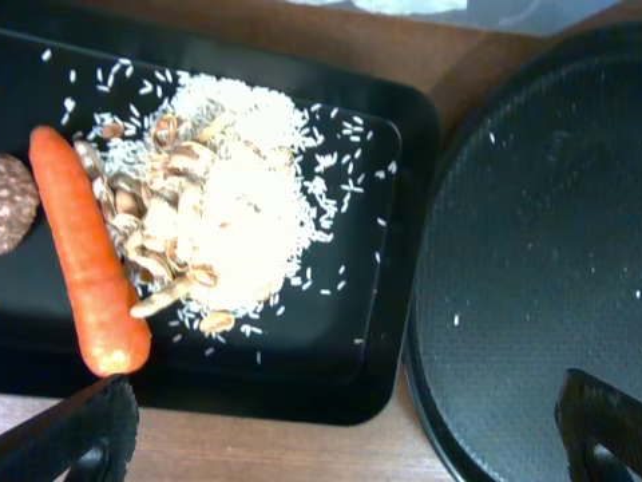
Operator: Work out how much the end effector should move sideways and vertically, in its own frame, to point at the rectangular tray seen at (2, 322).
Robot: 19 centimetres to the left, 7 centimetres down.
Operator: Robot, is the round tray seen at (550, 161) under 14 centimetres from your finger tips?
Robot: No.
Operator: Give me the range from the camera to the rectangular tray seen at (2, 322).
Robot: 23 centimetres.
